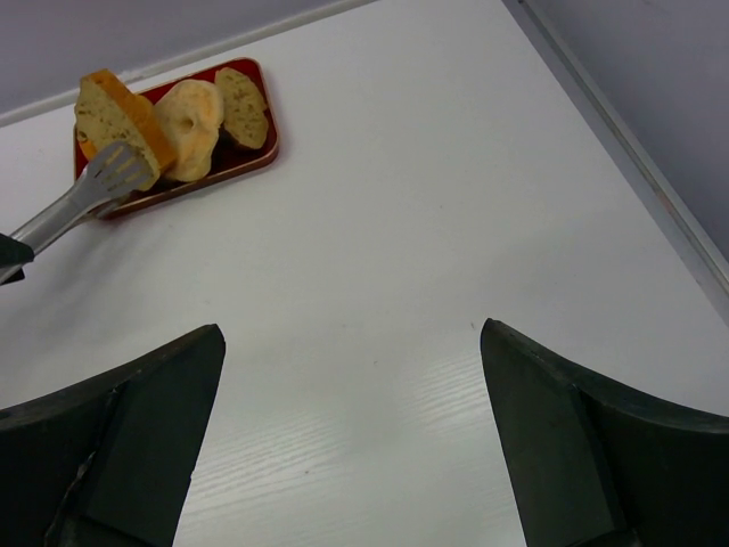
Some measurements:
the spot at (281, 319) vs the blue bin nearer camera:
No blue bin in this image
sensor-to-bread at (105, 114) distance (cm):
43.5
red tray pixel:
(269, 146)
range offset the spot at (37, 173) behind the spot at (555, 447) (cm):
44.7
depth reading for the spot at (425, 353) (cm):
38.2
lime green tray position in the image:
Not in the image
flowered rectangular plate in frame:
False
